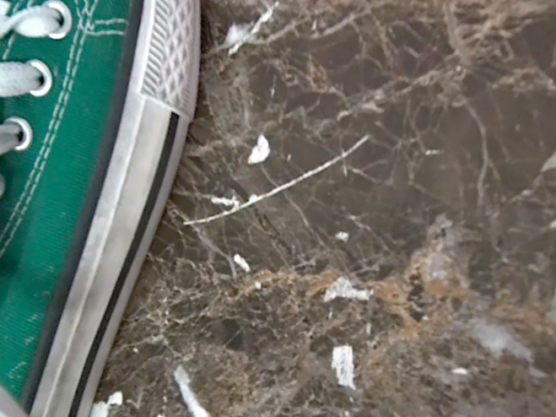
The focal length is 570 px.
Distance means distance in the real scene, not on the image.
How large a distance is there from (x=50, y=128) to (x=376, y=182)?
0.102 m

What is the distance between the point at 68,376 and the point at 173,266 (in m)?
0.046

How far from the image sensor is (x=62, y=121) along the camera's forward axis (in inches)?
7.34

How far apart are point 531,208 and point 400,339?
0.147 feet

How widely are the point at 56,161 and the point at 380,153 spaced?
0.098 m

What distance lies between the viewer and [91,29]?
185 mm

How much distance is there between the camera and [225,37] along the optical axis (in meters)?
0.201

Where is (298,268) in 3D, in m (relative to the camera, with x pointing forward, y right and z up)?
(0.166, 0.006, -0.017)

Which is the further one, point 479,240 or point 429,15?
point 429,15

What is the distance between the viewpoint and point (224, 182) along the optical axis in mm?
188

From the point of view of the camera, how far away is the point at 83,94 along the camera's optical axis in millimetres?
184

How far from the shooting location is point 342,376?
0.151 m

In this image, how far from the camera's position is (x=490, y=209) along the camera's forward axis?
0.467 feet

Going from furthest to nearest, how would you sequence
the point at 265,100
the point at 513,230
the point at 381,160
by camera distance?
the point at 265,100, the point at 381,160, the point at 513,230

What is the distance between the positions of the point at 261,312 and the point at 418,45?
8.3 cm

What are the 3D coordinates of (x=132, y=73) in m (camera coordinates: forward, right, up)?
(0.183, -0.042, 0.035)

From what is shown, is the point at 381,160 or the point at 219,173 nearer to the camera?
the point at 381,160

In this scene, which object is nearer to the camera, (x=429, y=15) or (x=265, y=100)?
(x=429, y=15)

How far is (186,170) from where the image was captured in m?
0.197

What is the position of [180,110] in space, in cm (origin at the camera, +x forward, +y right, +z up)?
(19.1, -2.9, 2.7)

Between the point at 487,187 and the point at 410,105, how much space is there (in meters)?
0.032

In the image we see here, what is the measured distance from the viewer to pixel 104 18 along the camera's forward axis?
0.185 metres

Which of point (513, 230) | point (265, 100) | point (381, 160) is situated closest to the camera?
point (513, 230)
